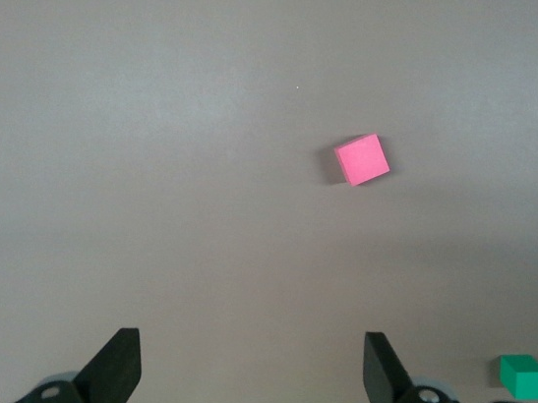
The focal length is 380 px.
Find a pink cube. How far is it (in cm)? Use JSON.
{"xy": [362, 157], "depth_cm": 55.7}
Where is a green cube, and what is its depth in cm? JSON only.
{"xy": [523, 375], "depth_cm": 60.0}
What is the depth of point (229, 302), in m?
0.659
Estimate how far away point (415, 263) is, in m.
0.630
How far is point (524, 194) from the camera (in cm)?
60.3
